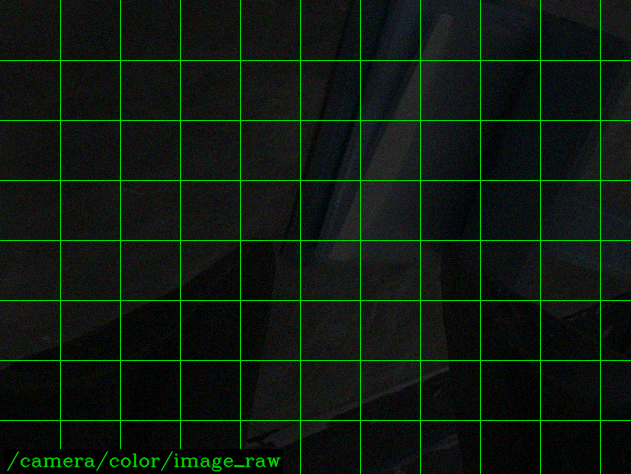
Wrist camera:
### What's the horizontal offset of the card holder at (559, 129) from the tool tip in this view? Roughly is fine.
56 millimeters to the right

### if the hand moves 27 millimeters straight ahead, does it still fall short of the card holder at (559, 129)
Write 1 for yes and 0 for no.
1

